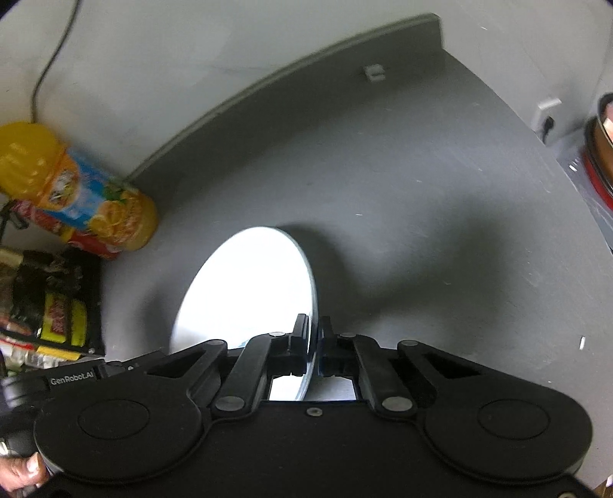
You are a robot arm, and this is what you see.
1. Compare the flat white round plate at 249,287 with the spot at pixel 385,190: which one is closer to the camera?
The flat white round plate at 249,287.
2. Depth estimate for the spot at pixel 386,266, please. Round it.
8 inches.
3. From where this photo was taken, how far away is the spot at pixel 440,273? Round it.
8 inches.
4. Camera distance of the spot at pixel 190,72? Round it.
10 inches.
5. What depth would a depth sensor at the camera report for the spot at pixel 233,285? Round it.
8 inches.
6. How distant is the spot at pixel 458,126 from the flat white round plate at 249,287? Round it.
9 inches.
7. How far off is the spot at pixel 256,57 from whoever took this picture? Round it.
10 inches.
8. How far from the camera would you say the spot at pixel 458,126 is? Round it.
9 inches.
